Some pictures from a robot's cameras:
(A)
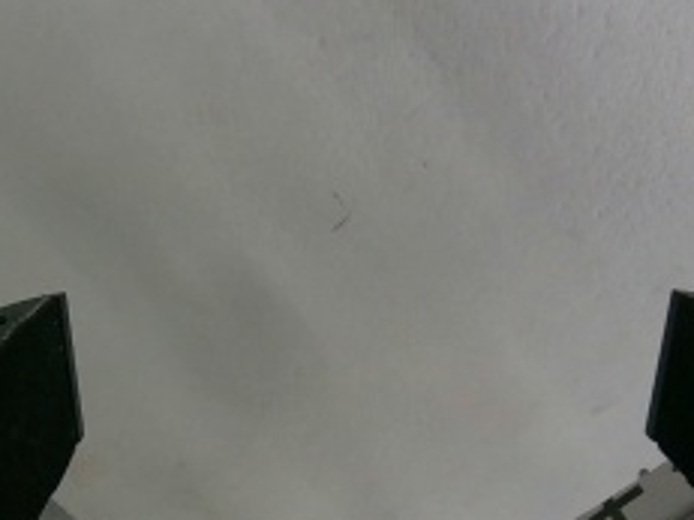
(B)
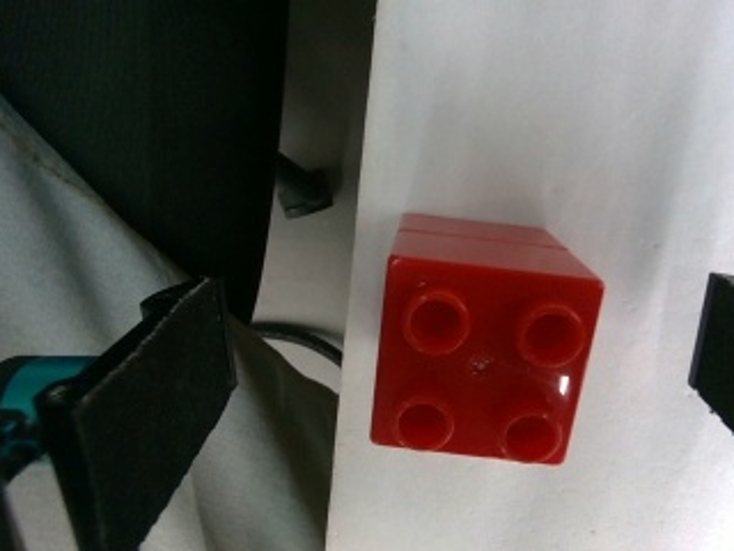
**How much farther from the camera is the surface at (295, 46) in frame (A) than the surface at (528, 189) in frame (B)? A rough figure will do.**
0.03 m

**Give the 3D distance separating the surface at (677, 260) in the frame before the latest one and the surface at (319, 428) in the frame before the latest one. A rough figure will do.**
roughly 0.09 m

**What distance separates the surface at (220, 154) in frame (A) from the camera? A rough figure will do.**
roughly 0.14 m

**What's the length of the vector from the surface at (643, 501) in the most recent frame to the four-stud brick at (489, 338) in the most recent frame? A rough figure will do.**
roughly 0.09 m

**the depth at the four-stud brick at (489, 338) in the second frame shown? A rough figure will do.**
roughly 0.07 m

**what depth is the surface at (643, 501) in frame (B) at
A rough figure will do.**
roughly 0.12 m

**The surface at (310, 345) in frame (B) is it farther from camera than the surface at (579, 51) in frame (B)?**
yes

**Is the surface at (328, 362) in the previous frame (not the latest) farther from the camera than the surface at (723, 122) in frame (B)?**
yes

